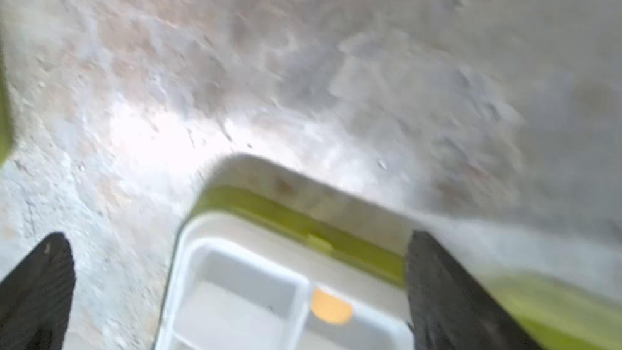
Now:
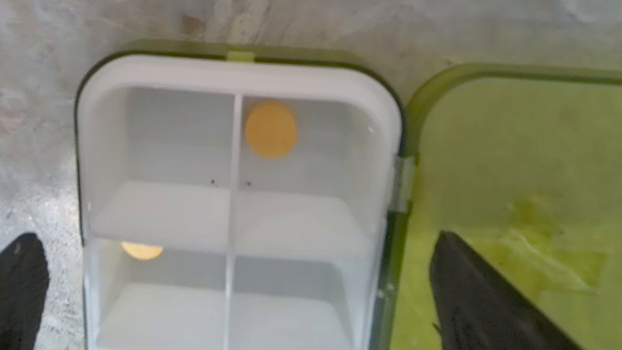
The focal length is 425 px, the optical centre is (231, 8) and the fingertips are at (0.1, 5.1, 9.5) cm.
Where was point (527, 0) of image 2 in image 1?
[602, 283]
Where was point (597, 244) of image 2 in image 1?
out of view
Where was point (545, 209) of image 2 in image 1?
out of view
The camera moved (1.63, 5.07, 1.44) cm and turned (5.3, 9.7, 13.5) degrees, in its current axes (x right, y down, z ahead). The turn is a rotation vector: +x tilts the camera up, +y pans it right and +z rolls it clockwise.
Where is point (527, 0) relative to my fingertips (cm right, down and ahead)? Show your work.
In image 1: (602, 283)
Lens distortion: small, but non-square pixels can throw off triangulation
Depth ≈ 9.4 cm
Right of the camera = (x - centre x) × depth / focal length = (527 - 231) × 9.4 / 425 = 6.5 cm
Down from the camera = (y - centre y) × depth / focal length = (0 - 8) × 9.4 / 425 = -0.2 cm
Offset = (right, down, depth) - fingertips = (6.5, -0.2, 9.4) - (0.1, 5.1, 9.5) = (6.4, -5.3, -0.1) cm
Between the fingers? no
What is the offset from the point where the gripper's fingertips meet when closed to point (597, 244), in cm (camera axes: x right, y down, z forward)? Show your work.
In image 1: out of view, so can't triangulate
Depth ≈ 10.4 cm
Right of the camera ≈ 9.0 cm
Down from the camera ≈ 5.4 cm
Offset = (right, down, depth) - fingertips = (9.0, 5.4, 10.4) - (0.1, 5.1, 9.5) = (8.9, 0.3, 0.9) cm
Between the fingers? no
